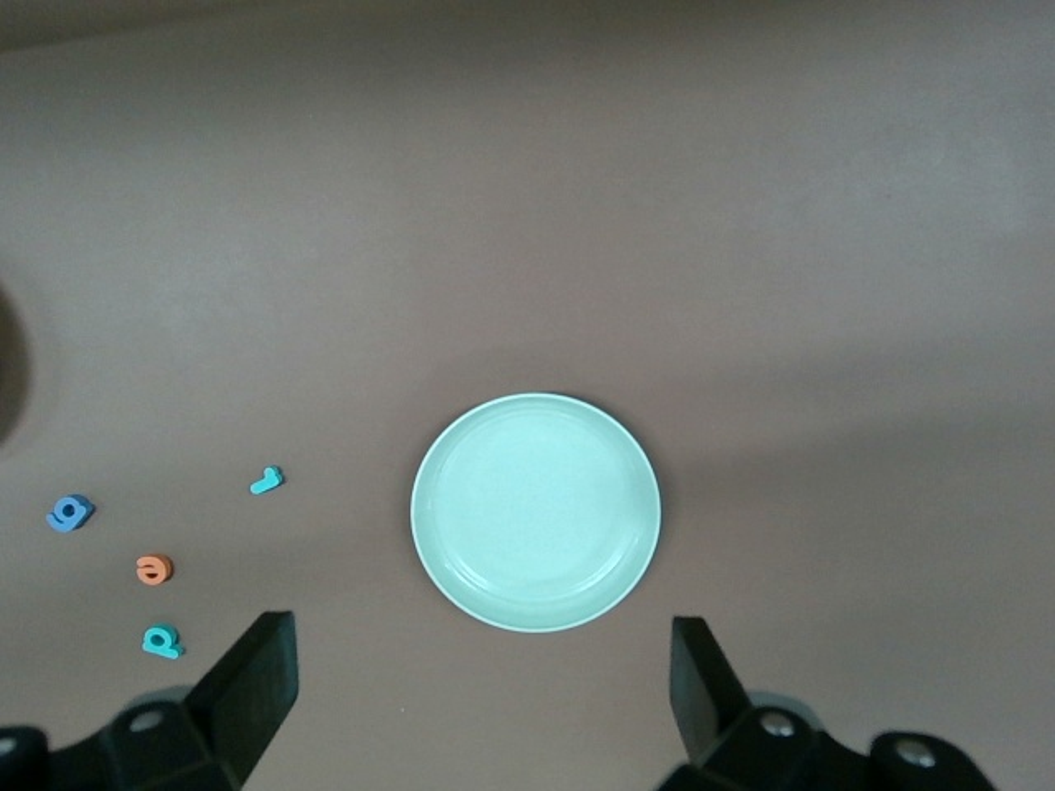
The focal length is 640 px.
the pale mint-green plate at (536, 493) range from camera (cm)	52.4
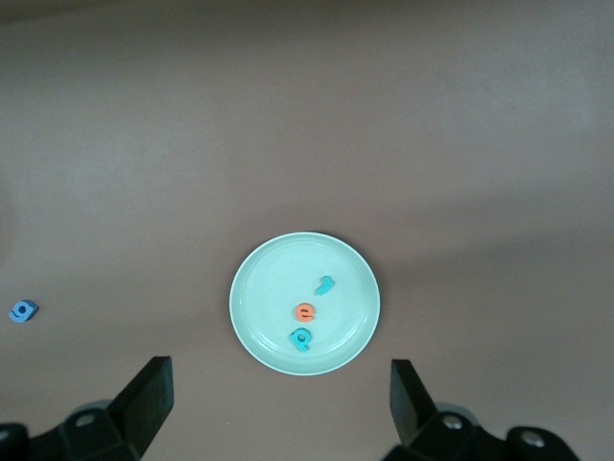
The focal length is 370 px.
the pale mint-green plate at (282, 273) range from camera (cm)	50.2
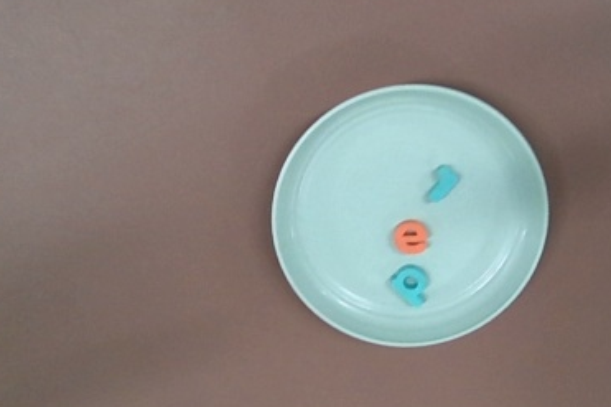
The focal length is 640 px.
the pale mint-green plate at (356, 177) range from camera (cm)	46.5
